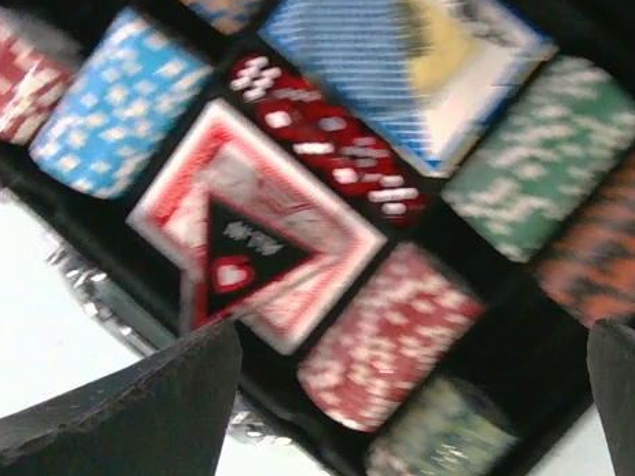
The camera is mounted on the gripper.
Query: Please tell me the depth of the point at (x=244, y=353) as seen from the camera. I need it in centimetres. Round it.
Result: 25
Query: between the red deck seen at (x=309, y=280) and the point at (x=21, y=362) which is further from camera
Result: point at (x=21, y=362)
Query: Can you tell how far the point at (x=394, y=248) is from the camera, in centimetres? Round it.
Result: 24
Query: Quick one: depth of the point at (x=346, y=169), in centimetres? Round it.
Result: 24
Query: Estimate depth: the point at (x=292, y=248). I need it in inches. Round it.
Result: 9
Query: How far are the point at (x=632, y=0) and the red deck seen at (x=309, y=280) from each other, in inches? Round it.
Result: 6
